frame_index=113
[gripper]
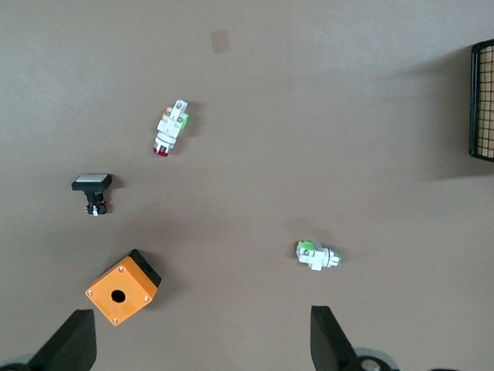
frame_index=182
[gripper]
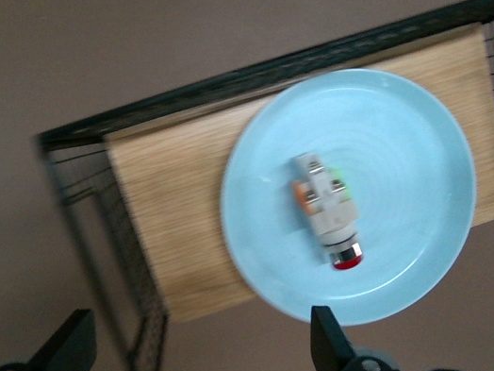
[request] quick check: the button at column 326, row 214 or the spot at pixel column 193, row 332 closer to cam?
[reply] The closer one is the button at column 326, row 214.
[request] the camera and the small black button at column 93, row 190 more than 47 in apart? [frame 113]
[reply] no
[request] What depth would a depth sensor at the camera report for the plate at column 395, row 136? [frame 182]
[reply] 10.7 in or so.
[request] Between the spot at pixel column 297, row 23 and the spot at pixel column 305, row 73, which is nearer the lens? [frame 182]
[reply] The spot at pixel column 305, row 73 is closer to the camera.
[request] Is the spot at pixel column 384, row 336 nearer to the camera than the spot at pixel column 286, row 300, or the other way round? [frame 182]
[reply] Looks like the spot at pixel column 286, row 300.
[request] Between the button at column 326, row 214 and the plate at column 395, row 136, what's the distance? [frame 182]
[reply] About 3.1 in apart.
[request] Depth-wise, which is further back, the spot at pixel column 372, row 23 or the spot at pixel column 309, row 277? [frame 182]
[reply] The spot at pixel column 372, row 23 is more distant.
